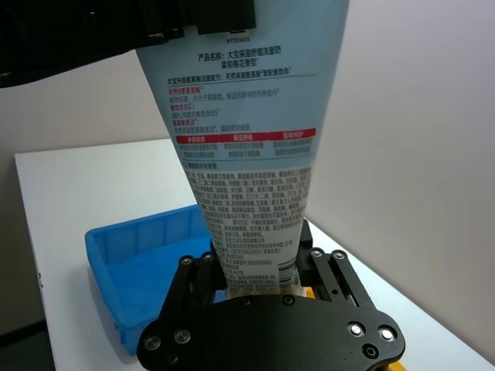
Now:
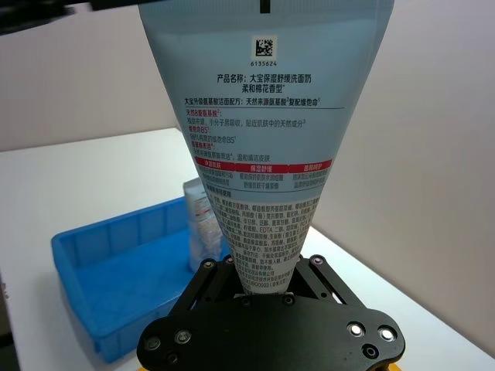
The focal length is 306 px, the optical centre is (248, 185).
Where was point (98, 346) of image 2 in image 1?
[124, 338]
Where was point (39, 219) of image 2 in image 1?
[72, 216]
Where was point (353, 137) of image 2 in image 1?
[376, 149]
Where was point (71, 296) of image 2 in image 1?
[102, 288]
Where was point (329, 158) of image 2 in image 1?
moved
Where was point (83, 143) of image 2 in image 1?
[114, 147]
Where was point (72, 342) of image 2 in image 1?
[100, 332]
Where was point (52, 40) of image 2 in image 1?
hidden
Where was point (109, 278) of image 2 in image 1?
[135, 275]
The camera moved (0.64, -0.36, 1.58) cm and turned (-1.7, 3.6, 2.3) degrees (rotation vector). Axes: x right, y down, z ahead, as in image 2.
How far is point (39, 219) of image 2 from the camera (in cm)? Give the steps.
In image 1: (72, 216)
Lens distortion: small
With the camera's turn undone = (72, 216) rotated by (1.7, -3.6, -2.3) degrees = (47, 216)
Shift in x = 47 - 39 = 8 px, too small to triangulate
Estimated depth ≈ 52.7 cm
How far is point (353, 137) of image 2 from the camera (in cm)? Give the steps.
In image 1: (376, 149)
Lens distortion: small
With the camera's turn undone = (376, 149) rotated by (1.7, -3.6, -2.3) degrees = (353, 136)
Shift in y = 136 - 137 = -1 px, too small to triangulate
Estimated depth ≈ 51.0 cm
